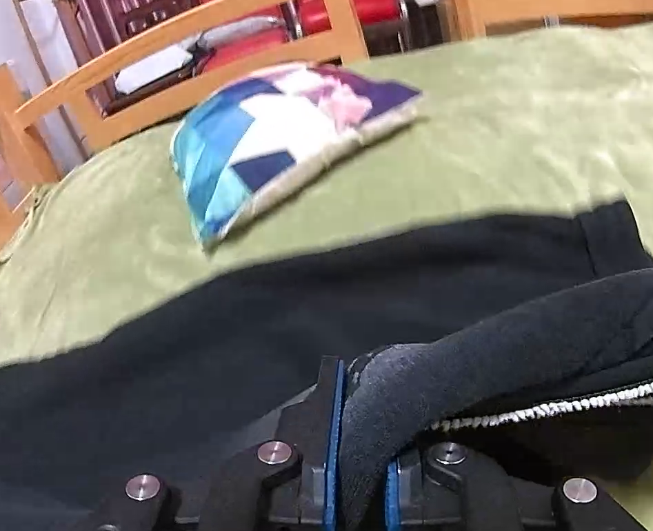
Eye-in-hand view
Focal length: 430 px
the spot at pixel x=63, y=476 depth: 30.1 cm
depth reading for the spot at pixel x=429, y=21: 149.9 cm
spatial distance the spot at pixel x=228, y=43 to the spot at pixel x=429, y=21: 83.1 cm
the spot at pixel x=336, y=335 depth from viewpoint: 32.6 cm
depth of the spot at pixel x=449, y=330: 28.8 cm
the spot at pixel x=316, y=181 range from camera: 54.6 cm
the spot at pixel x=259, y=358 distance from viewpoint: 34.4 cm
